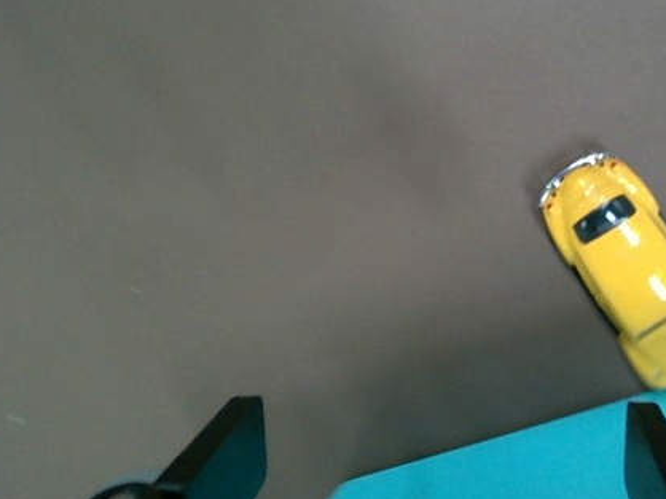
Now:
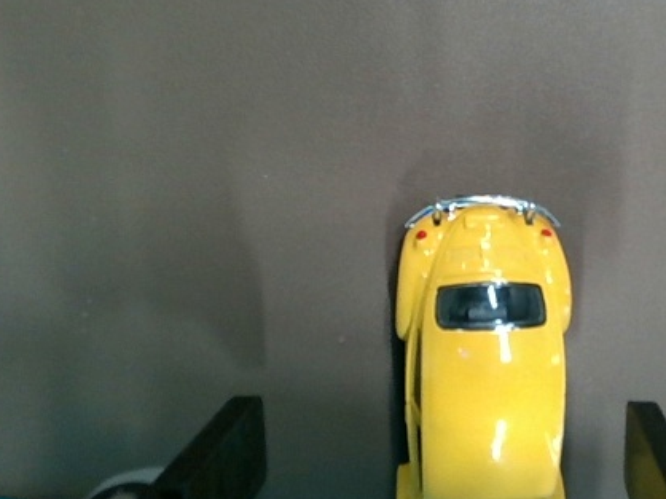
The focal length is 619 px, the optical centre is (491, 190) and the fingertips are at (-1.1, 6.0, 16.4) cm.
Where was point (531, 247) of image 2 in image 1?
[609, 176]
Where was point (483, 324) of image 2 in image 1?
[603, 229]
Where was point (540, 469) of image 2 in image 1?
out of view
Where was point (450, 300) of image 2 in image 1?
[582, 228]
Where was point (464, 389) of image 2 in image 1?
[613, 266]
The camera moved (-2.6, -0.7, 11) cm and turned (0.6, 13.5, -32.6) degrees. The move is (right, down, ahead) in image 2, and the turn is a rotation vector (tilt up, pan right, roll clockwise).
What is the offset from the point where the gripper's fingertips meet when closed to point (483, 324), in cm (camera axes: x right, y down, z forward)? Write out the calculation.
Match in image 1: (603, 229)
Lens distortion: small
With the camera's turn undone = (603, 229) rotated by (-0.6, -13.5, 32.6) degrees = (424, 248)
Shift in y = 248 − 324 = -76 px
Pixels from centre = 248 − 190 = 58 px
Depth = (focal length × move down − pixels from centre × move ahead) / shift = (619 × (-0.7) − 58 × 11) / (-76) = (-433.3 − 638) / (-76) = -1071.3 / (-76) = 14.1 cm
Right of the camera = (x − centre x) × depth / focal length = (483 − 491) × 14.1 / 619 = -0.2 cm
Down from the camera = (y − centre y) × depth / focal length = (324 − 190) × 14.1 / 619 = 3.1 cm
Offset = (right, down, depth) − fingertips = (-0.2, 3.1, 14.1) − (-1.1, 6.0, 16.4) = (0.9, -2.9, -2.3) cm
Would closing now pinch that exact spot? no
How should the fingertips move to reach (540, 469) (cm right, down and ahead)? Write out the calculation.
Match in image 1: out of view, so can't triangulate
Depth by eye ≈ 14.7 cm
Right of the camera = (x − centre x) × depth / focal length = (540 − 491) × 14.7 / 619 = 1.2 cm
Down from the camera = (y − centre y) × depth / focal length = (469 − 190) × 14.7 / 619 = 6.6 cm
Offset = (right, down, depth) − fingertips = (1.2, 6.6, 14.7) − (-1.1, 6.0, 16.4) = (2.3, 0.6, -1.7) cm
Would closing now pinch that exact spot? maybe
